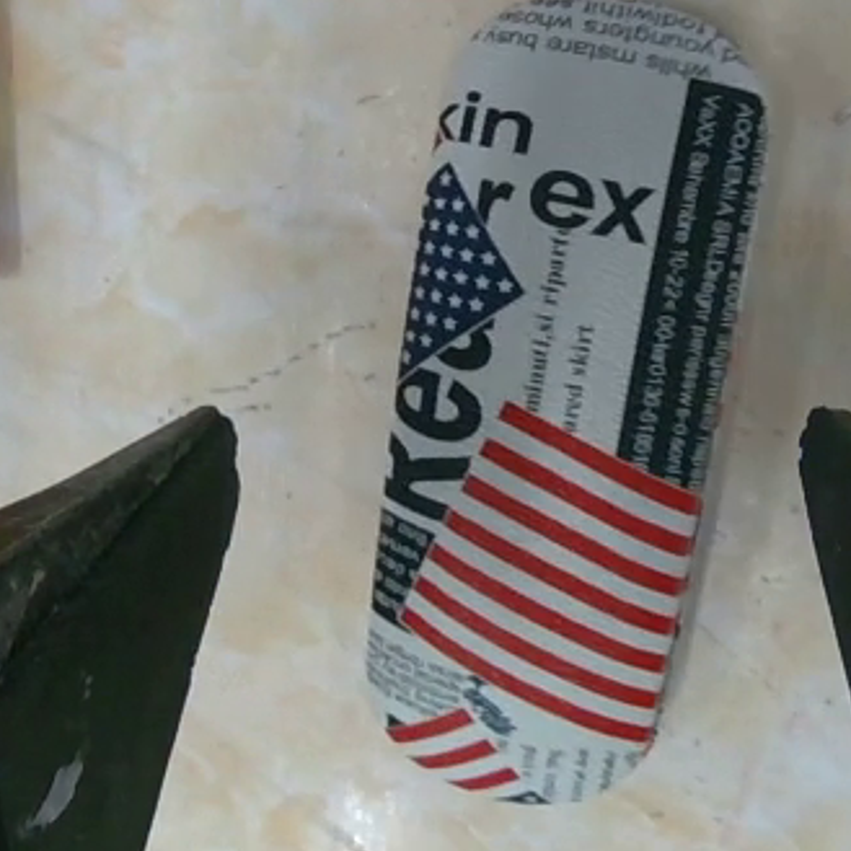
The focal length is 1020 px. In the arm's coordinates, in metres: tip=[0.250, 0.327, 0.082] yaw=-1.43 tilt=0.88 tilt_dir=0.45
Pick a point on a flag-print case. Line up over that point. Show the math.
Flag-print case: pixel (598, 128)
Going straight down, the gripper lands at: (591, 395)
Gap right in the picture ≈ 0.002 m
Gap up in the picture ≈ 0.046 m
Picture right, in the arm's axes = (cos(yaw), sin(yaw)) = (cos(-1.43), sin(-1.43)) = (0.140, -0.990)
Picture up, in the arm's axes = (-sin(yaw), cos(yaw)) = (0.990, 0.140)
Move = gap right × picture right + gap up × picture up = 0.002 × (0.140, -0.990) + 0.046 × (0.990, 0.140) = (0.046, 0.004) m
Goal = tip + move = (0.250, 0.327) + (0.046, 0.004) = (0.296, 0.331) m
Length of the move = √(0.046² + 0.004²) = 0.046 m
Lined up before moving (within 0.02 m)? 0.046 ≥ 0.02, so no
